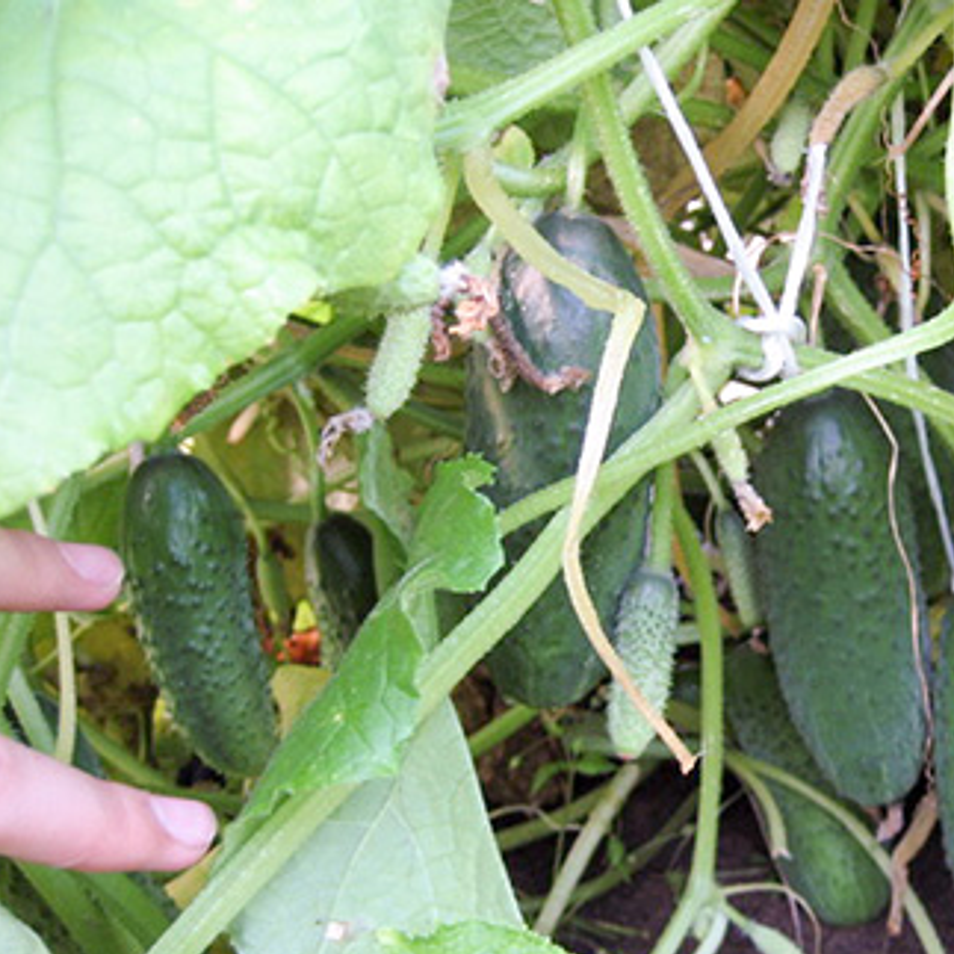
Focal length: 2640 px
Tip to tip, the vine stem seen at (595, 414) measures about 118 mm.
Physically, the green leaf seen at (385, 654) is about 82 mm in length.
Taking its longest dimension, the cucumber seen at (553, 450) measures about 101 mm.
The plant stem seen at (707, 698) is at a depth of 631 mm.
